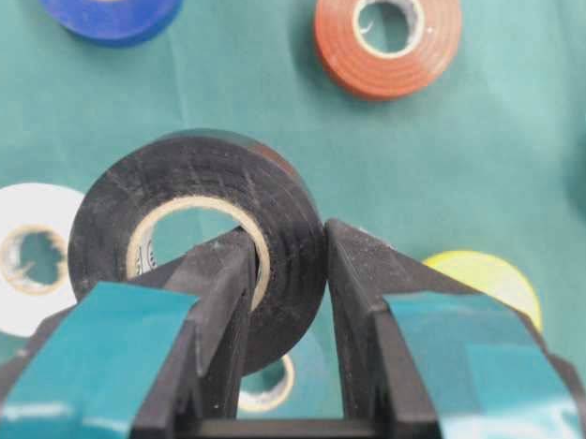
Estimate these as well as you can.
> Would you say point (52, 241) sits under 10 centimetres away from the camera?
no
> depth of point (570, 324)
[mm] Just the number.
340
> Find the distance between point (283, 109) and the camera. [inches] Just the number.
12.7
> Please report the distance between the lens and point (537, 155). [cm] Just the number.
33.5
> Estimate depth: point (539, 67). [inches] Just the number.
13.1
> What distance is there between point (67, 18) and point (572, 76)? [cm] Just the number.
27.2
